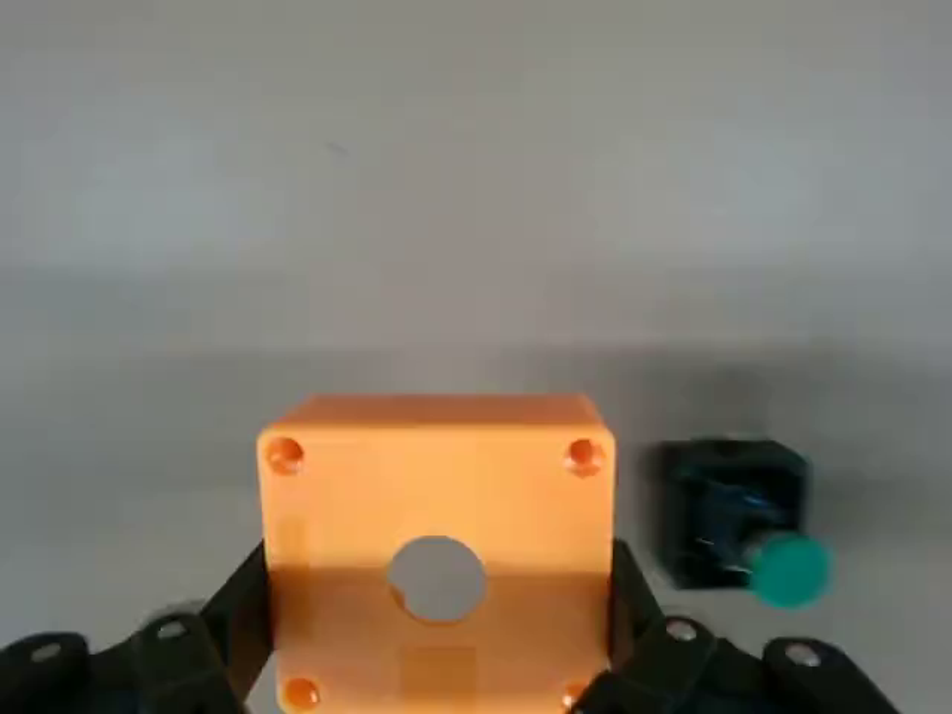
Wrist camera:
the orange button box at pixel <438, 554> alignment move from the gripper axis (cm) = left 2, down 8
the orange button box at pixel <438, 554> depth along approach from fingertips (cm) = 18
